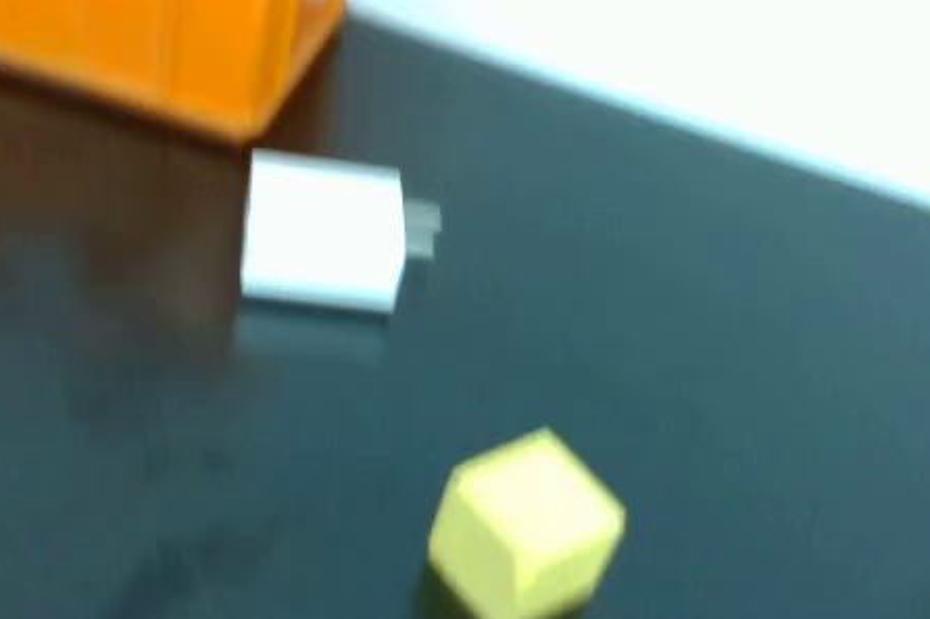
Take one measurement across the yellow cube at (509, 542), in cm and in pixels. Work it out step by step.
Physical span ~ 5.4 cm
Endpoints: (450, 590), (594, 475)
Span in the image = sqrt((594 - 450)**2 + (590 - 475)**2) = 184 px
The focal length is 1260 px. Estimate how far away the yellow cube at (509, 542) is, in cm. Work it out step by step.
Distance from the camera = focal length * physical span / span in the image = 1260 * 5.4 / 184 = 37.0 cm
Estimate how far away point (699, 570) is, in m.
0.408
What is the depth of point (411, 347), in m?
0.448
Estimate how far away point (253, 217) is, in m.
0.432
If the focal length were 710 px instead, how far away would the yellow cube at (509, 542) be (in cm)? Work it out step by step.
Distance from the camera = focal length * physical span / span in the image = 710 * 5.4 / 184 = 20.8 cm
